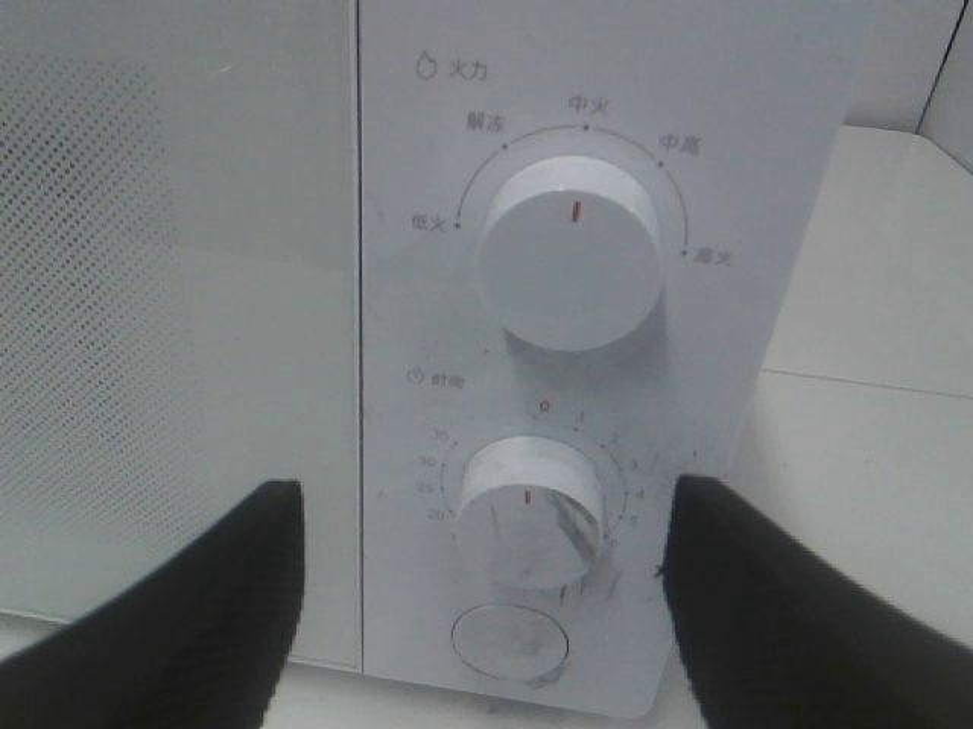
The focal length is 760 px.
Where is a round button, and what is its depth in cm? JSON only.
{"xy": [505, 641], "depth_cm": 23.5}
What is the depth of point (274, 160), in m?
0.16
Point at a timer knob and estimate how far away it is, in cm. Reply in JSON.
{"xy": [532, 509], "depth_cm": 18.2}
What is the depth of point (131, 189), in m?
0.17
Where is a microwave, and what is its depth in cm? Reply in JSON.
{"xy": [437, 261], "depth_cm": 17.0}
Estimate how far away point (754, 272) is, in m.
0.16
